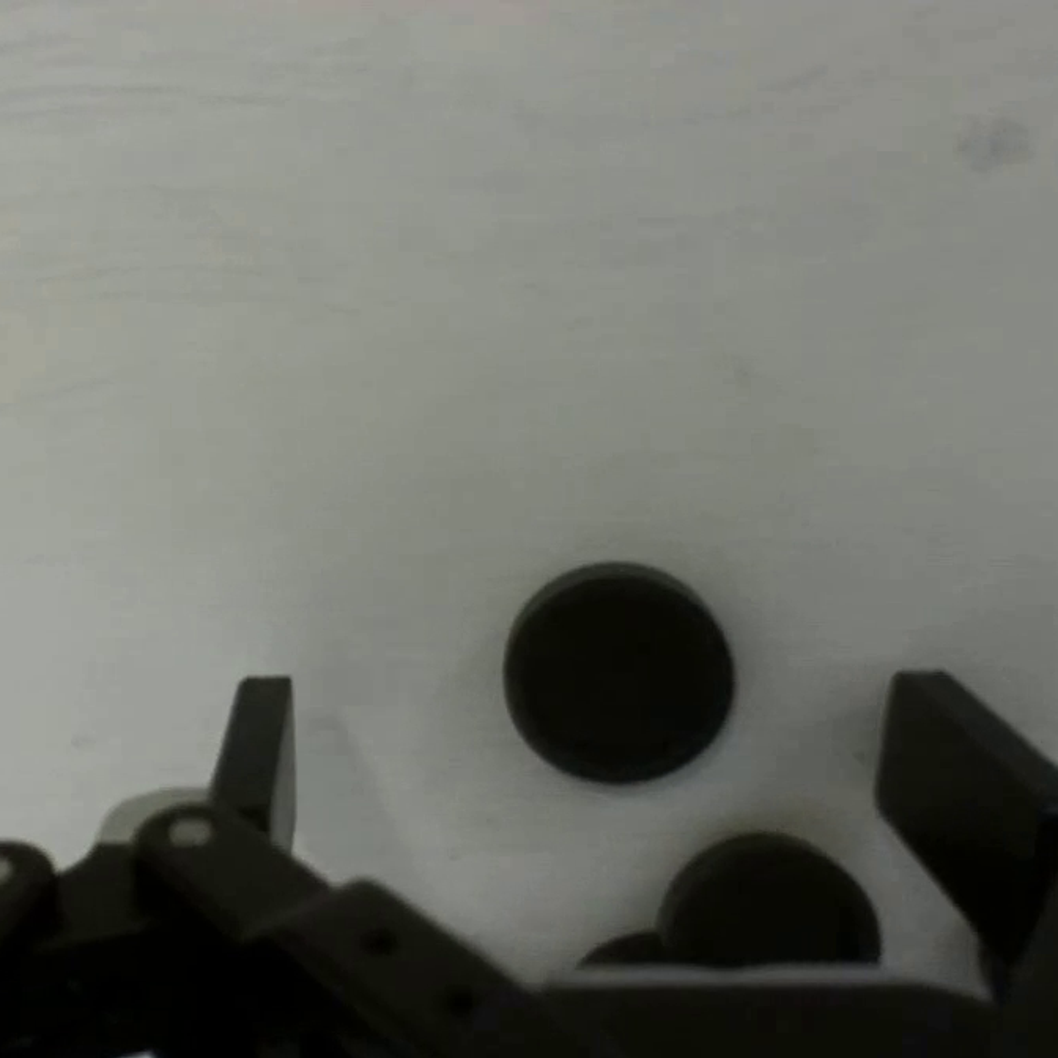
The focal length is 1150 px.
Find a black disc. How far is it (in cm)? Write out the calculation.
Position in the image: (621, 674)
Opposite edges: (504, 673), (732, 673)
Span in the image = 732 - 504 = 228 px
Actual span ~ 3.1 cm
Distance = focal length * actual span / span in the image = 1150 * 3.1 / 228 = 15.6 cm
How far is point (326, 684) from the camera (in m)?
0.17
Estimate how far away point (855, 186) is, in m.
0.14
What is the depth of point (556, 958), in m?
0.18
